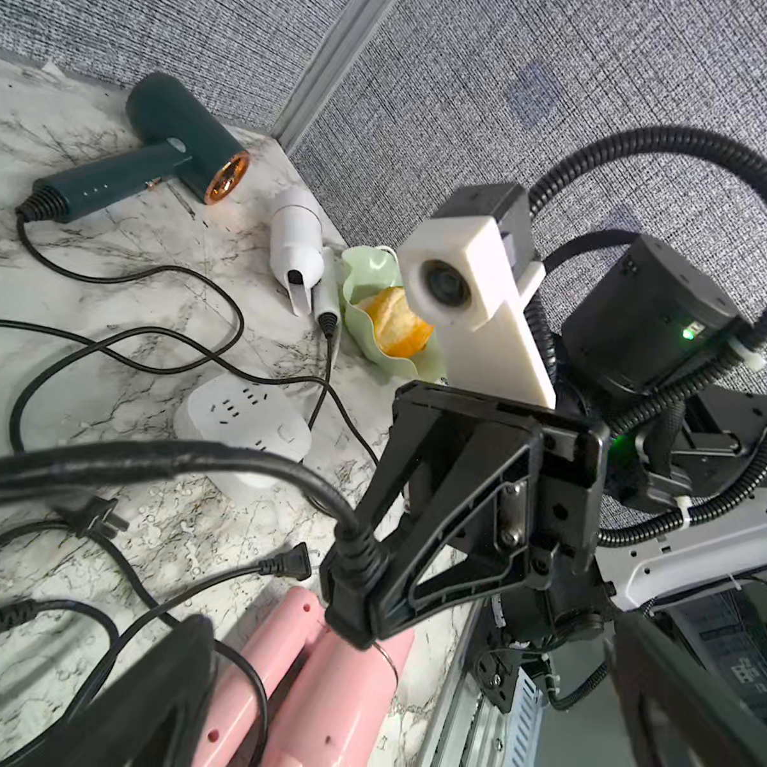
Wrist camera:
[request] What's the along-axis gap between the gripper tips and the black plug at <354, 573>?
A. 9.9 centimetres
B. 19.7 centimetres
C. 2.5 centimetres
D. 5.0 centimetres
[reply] C
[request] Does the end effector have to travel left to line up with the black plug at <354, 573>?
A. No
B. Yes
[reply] B
